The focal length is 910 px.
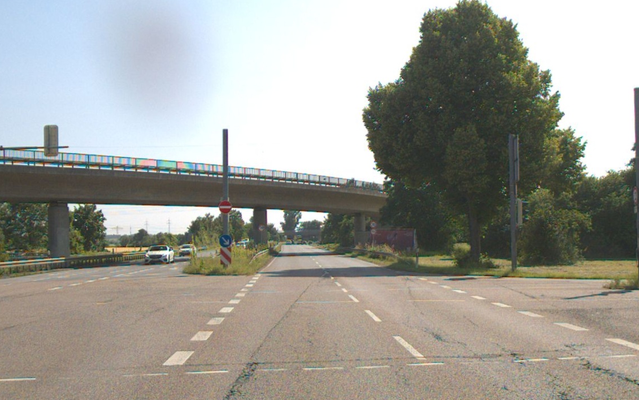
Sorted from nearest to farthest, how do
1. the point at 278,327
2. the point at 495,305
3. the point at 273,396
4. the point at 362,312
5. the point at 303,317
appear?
the point at 273,396 → the point at 278,327 → the point at 303,317 → the point at 362,312 → the point at 495,305

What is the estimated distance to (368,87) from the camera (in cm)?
5365

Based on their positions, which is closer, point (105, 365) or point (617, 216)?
point (105, 365)

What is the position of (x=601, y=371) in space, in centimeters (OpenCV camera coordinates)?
(334, 193, 1071)

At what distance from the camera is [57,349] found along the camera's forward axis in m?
13.1

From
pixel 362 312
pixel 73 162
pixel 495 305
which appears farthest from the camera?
pixel 73 162

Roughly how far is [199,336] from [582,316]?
27.5 ft

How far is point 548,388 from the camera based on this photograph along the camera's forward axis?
31.6ft

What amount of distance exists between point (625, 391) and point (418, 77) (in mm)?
44115

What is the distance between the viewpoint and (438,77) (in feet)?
172

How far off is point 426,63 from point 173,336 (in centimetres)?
4002

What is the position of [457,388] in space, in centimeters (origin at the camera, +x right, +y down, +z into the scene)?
(147, 190, 959)

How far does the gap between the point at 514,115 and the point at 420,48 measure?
6.44 meters

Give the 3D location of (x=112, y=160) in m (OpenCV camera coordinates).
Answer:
(-15.84, -2.84, 69.92)

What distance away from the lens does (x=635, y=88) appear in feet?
102

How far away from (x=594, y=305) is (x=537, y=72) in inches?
1267

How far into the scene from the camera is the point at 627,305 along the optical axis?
22.1m

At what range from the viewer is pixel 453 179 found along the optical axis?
50.9 m

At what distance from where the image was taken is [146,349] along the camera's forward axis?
1291 cm

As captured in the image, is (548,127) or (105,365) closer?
(105,365)

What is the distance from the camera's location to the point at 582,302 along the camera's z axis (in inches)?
916

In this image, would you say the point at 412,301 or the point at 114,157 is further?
the point at 114,157

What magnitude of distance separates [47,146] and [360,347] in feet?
102
